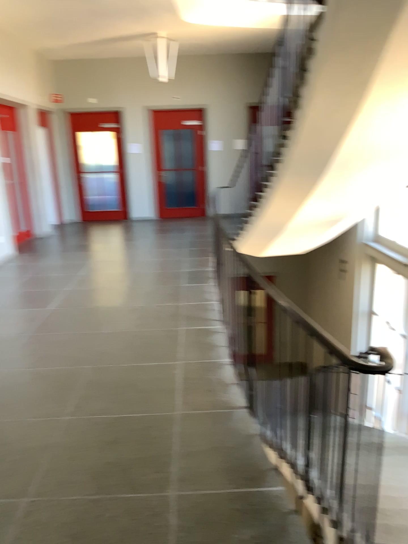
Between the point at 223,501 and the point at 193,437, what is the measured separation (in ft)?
1.65

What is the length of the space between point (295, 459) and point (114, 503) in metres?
2.07

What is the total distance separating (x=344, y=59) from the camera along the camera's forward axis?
3.13 m

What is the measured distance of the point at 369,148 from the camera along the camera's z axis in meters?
4.16

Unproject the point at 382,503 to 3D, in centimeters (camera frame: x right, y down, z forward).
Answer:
(101, 134, 255)

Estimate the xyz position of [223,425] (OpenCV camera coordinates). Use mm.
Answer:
(117, 929, 2648)

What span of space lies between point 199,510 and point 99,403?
1.10 meters

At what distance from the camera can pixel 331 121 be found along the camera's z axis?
3.80 m

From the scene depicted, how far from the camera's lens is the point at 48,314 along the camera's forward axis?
4488mm

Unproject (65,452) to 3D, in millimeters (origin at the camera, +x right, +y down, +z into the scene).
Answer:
(-738, 1004, 2438)

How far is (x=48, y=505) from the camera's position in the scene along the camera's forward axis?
2.08 meters

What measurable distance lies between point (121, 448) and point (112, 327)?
1770mm

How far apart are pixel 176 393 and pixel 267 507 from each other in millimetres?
1113

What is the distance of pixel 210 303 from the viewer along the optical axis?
4.61 metres

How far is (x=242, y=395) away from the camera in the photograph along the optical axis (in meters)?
2.97

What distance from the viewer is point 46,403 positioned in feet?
9.55

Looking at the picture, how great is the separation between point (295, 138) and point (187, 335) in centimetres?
202

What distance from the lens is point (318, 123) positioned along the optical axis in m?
3.85
